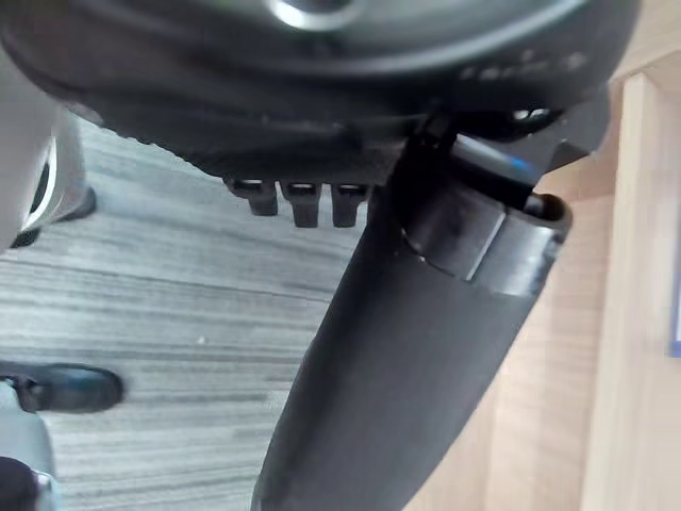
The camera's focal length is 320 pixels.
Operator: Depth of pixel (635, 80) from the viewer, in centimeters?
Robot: 34.1 centimeters
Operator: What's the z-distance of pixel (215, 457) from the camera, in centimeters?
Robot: 57.0 centimeters
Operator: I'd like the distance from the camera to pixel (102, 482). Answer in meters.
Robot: 0.494 meters
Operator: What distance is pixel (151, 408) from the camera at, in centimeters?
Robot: 52.6 centimeters
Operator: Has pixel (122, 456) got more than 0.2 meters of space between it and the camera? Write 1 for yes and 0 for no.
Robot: 1
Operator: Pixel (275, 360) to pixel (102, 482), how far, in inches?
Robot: 12.3 inches
